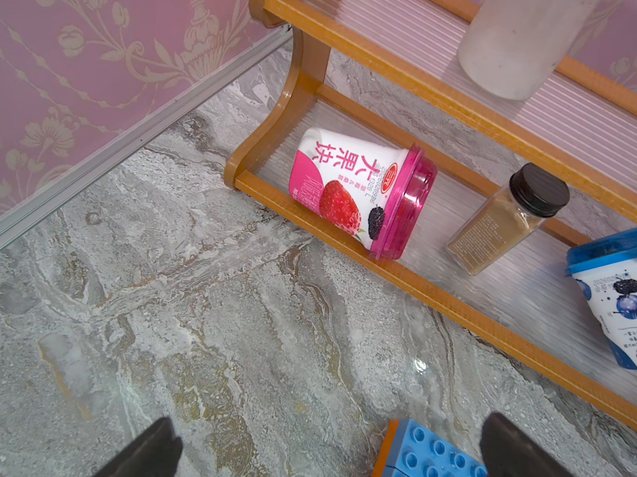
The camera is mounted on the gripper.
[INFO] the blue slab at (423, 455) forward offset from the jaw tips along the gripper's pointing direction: 7.0 cm
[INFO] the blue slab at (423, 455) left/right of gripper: right
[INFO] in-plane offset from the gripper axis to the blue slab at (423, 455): right 6.3 cm and down 12.5 cm
